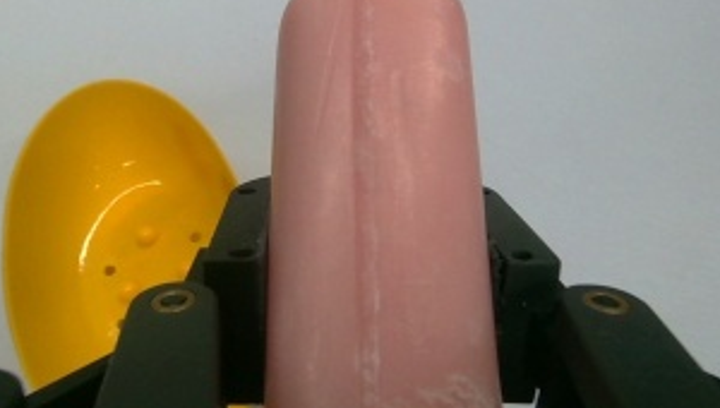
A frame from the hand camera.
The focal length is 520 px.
1. Does the smooth pink sausage at pixel (x=375, y=234) appear deeper in the image than the yellow bowl at pixel (x=102, y=234)?
no
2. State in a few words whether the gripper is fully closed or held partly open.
held partly open
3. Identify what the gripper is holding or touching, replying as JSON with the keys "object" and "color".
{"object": "sausage-shaped item", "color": "pink"}
4. Could you check which is nearer to the camera, the surface at (x=718, y=111) or the surface at (x=428, y=92)?
the surface at (x=428, y=92)
5. How far back from the lens is the surface at (x=30, y=75)?
approximately 235 millimeters
6. What distance is the surface at (x=20, y=313) from the camera at?
approximately 141 millimeters
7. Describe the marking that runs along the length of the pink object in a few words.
a pale, whitish lengthwise seam
